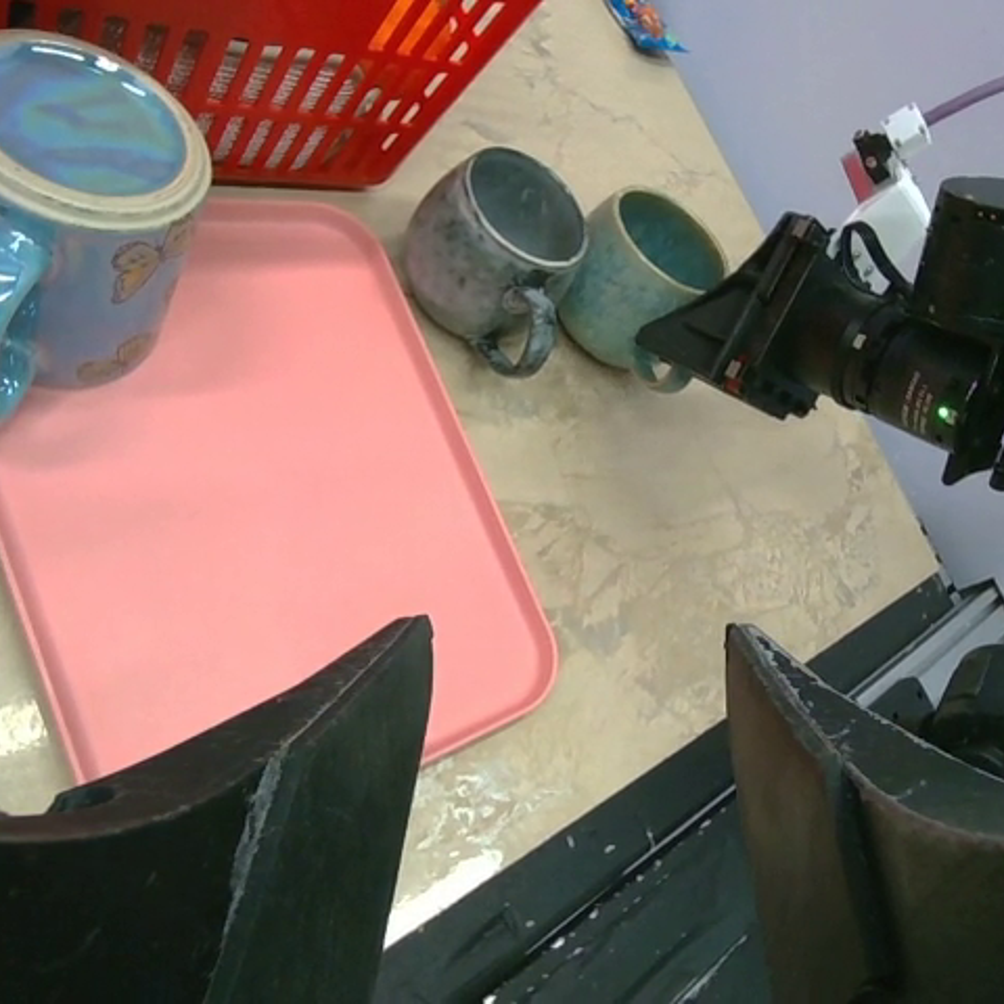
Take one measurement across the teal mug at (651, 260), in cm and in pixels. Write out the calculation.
Actual span ≈ 12.1 cm
Opposite edges: (614, 367), (672, 201)
Span in the image = √((672 − 614)² + (367 − 201)²) = 176 px
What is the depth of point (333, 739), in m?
0.096
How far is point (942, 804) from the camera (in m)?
0.072
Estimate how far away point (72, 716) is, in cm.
30.4
